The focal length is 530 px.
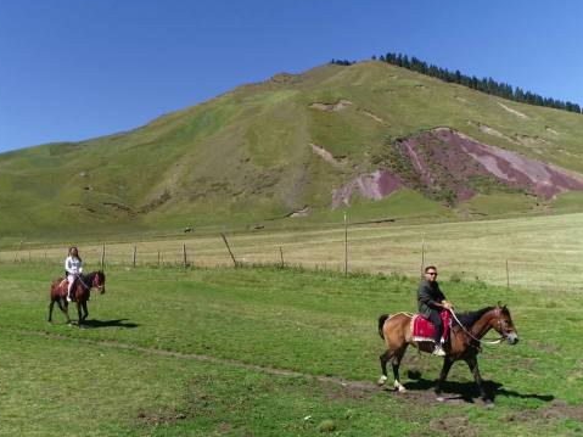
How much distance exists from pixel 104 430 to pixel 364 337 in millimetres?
13164

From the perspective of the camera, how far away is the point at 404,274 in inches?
1675

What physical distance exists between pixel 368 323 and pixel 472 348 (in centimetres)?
1131

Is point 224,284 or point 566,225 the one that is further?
point 566,225

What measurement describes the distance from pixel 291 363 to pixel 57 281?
13238mm

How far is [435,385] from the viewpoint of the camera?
54.0ft

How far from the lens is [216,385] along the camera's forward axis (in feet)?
51.9

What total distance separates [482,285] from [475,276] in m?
4.51

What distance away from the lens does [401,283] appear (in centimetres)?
3795

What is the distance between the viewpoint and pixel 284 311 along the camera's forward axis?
29516 mm

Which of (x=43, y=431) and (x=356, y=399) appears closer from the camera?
(x=43, y=431)

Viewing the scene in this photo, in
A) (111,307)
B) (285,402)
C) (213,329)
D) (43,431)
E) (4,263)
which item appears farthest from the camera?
(4,263)

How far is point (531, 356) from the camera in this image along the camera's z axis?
20151 millimetres

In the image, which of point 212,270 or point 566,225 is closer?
point 212,270

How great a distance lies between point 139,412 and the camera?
13.4 m

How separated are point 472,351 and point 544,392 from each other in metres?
2.64

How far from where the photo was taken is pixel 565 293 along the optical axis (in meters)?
33.4

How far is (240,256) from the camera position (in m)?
60.0

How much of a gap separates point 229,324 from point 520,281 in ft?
76.4

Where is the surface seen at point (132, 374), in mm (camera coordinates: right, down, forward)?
(-5201, 5090, 16744)

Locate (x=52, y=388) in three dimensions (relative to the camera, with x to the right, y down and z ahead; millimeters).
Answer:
(-7055, 5053, 14975)

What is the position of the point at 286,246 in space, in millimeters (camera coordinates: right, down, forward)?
(-722, 3684, 68961)

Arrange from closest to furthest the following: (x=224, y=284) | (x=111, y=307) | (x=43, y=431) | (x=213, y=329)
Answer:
(x=43, y=431), (x=213, y=329), (x=111, y=307), (x=224, y=284)
